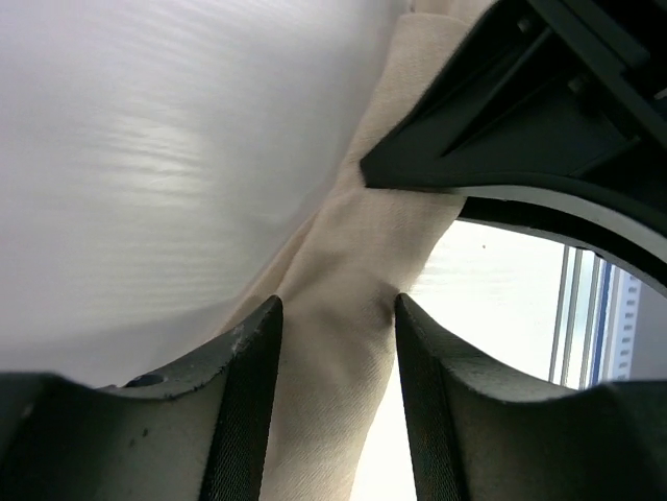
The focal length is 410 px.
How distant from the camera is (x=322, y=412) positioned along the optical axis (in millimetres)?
147

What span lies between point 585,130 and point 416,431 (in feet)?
0.30

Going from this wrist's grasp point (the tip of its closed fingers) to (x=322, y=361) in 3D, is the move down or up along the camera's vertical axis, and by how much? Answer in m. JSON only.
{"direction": "down", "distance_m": 0.021}

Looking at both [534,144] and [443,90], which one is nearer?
[534,144]

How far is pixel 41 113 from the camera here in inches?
4.54

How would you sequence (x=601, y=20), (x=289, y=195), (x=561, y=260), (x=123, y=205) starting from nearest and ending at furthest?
(x=601, y=20) → (x=123, y=205) → (x=289, y=195) → (x=561, y=260)

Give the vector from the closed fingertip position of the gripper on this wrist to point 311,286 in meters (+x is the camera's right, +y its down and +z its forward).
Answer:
(-0.009, -0.006, 0.006)

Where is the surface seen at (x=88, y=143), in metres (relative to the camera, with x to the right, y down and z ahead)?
(-0.076, -0.033, 0.122)

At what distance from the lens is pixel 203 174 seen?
0.14 metres

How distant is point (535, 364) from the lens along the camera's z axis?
280 millimetres

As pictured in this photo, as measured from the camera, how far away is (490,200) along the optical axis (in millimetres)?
154

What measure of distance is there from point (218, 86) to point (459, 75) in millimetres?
84

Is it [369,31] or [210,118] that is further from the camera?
[369,31]

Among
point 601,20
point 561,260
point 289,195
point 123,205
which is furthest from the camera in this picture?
point 561,260

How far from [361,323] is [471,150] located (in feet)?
0.23

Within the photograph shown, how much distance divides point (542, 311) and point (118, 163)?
0.27m

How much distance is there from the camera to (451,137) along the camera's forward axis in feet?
0.45

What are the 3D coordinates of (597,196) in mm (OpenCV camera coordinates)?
(60, -13, 94)

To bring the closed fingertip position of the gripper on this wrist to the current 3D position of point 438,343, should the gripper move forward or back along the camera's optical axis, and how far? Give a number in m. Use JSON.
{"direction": "back", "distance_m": 0.051}

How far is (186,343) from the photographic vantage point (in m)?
0.14

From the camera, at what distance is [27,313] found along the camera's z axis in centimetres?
11.7

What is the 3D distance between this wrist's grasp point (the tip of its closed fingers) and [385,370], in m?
0.03

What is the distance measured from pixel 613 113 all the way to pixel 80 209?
0.491ft

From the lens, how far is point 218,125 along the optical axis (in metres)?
0.14

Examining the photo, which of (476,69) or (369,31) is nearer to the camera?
(476,69)

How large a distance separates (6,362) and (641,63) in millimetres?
181

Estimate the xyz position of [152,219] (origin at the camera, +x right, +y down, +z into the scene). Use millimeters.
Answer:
(-62, -11, 134)
